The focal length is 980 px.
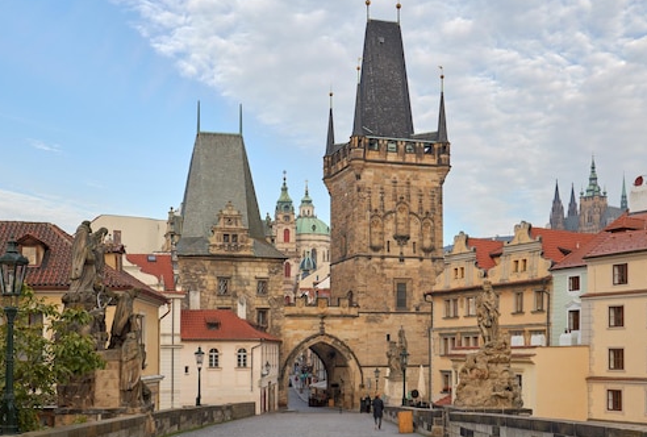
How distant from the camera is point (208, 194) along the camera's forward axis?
3072 inches

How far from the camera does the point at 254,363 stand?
6257cm

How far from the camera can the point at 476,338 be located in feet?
196

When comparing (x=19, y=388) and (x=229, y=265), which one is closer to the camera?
(x=19, y=388)

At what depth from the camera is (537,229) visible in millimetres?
59023

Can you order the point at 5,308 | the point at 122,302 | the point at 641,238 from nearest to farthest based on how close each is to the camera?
the point at 5,308 → the point at 122,302 → the point at 641,238

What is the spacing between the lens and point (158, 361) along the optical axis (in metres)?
51.8

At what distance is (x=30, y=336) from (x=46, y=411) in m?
3.48

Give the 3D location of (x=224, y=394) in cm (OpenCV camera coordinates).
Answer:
(-616, 1089, 6088)

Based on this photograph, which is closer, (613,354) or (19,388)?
(19,388)

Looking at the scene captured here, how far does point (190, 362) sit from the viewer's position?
59541 mm

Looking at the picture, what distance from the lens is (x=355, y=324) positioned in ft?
256

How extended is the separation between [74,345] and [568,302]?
1430 inches

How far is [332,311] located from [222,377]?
17827 mm

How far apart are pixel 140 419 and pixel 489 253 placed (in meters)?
44.4

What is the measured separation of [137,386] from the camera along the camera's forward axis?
73.9ft

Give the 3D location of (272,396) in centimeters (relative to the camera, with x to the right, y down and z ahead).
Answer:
(-361, 1270, 7001)

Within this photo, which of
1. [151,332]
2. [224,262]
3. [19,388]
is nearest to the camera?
[19,388]

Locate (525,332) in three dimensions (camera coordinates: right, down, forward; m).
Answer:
(11.09, 6.25, 54.13)

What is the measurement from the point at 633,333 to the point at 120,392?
81.1ft

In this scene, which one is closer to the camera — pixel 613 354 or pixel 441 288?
pixel 613 354

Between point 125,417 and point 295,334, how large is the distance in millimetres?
56511

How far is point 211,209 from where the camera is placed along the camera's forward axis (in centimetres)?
7725
